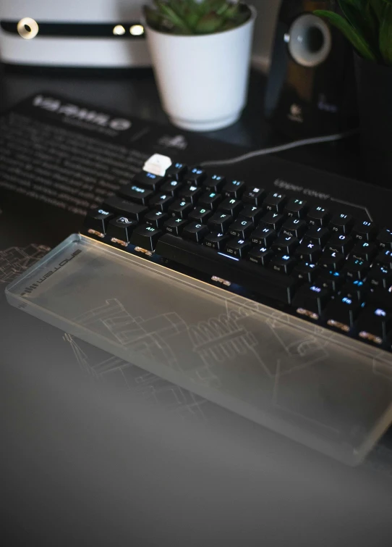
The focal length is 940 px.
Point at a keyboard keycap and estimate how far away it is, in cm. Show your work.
Pixel: (227, 267)
Opposite edges: (158, 243), (292, 292)
Size in the image = sqrt((292 - 158)**2 + (292 - 243)**2) = 143 px
Physical size ~ 11.5 cm
Distance from the camera = focal length * physical size / size in the image = 940 * 11.5 / 143 = 75.6 cm
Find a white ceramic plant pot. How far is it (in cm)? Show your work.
Pixel: (202, 74)
Opposite edges: (175, 124), (250, 6)
Size in the image = sqrt((250 - 175)**2 + (124 - 6)**2) = 140 px
Physical size ~ 14.1 cm
Distance from the camera = focal length * physical size / size in the image = 940 * 14.1 / 140 = 94.7 cm
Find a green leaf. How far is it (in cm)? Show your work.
Pixel: (348, 32)
Opposite edges: (316, 9), (375, 59)
Size in the image = sqrt((375 - 316)**2 + (59 - 9)**2) = 77 px
Physical size ~ 6.7 cm
Distance from the camera = focal length * physical size / size in the image = 940 * 6.7 / 77 = 81.8 cm
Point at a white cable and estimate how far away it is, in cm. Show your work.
Pixel: (282, 148)
Opposite edges: (201, 166), (357, 130)
Size in the image = sqrt((357 - 201)**2 + (166 - 130)**2) = 160 px
Physical size ~ 16.2 cm
Distance from the camera = focal length * physical size / size in the image = 940 * 16.2 / 160 = 95.2 cm
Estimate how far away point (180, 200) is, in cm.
81.5
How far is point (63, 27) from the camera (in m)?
1.09
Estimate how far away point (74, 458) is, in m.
0.67
